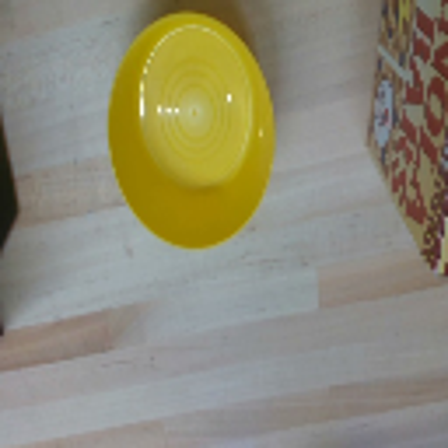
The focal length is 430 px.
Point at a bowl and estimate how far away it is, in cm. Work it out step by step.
Pixel: (190, 127)
Opposite edges: (110, 131), (274, 131)
Apparent size = 274 - 110 = 164 px
Physical size: about 12.0 cm
Distance from the camera = focal length * physical size / apparent size = 430 * 12.0 / 164 = 31.5 cm
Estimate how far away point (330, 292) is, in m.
0.396
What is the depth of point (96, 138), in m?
0.343
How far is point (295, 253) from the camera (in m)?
0.381
